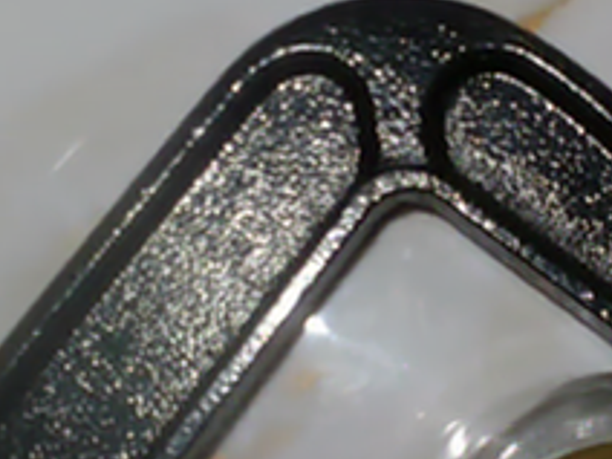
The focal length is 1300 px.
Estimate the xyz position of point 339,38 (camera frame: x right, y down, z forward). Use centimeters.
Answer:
(0.7, -4.0, 28.0)

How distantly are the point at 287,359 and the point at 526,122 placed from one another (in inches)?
2.87

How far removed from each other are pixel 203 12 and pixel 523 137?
77 mm

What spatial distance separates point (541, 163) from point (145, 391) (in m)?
0.096

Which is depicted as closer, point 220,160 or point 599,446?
point 599,446

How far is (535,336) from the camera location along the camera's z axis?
0.926ft

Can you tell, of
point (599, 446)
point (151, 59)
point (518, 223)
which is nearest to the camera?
point (599, 446)

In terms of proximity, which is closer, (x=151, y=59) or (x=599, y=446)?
(x=599, y=446)

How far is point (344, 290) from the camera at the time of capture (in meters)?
0.286

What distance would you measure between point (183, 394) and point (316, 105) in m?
0.067

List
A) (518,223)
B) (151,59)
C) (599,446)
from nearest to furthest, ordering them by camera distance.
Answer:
(599,446)
(518,223)
(151,59)

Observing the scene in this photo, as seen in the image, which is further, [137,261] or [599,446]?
[137,261]

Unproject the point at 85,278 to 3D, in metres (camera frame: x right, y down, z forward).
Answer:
(-0.047, 0.011, 0.282)

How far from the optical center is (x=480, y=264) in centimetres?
28.5

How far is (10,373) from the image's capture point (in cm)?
28.0

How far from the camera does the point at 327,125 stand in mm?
279

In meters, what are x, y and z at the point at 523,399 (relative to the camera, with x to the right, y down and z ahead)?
(0.047, 0.037, 0.280)

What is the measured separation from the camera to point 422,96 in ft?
0.909

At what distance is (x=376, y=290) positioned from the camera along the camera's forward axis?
286 millimetres

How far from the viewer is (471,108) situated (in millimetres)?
276

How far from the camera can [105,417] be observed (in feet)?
0.907

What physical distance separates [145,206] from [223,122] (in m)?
0.024
